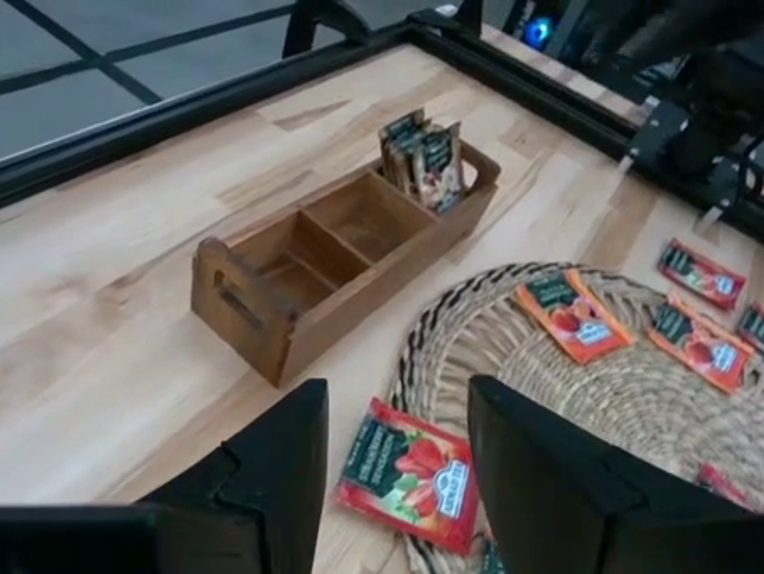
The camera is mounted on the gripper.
Query: For a person standing opposite the camera and facing it, which side of the orange sachet seen at 557,297 is the strawberry sachet seen at 407,483 on from their point of view, left or right? Format: JSON
Result: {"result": "right"}
Query: Putting the orange sachet seen at 557,297 and the strawberry sachet seen at 407,483 in a lunchbox without changing their sideways order in the image, on which side does the strawberry sachet seen at 407,483 end up: right or left? Format: JSON
Result: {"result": "left"}
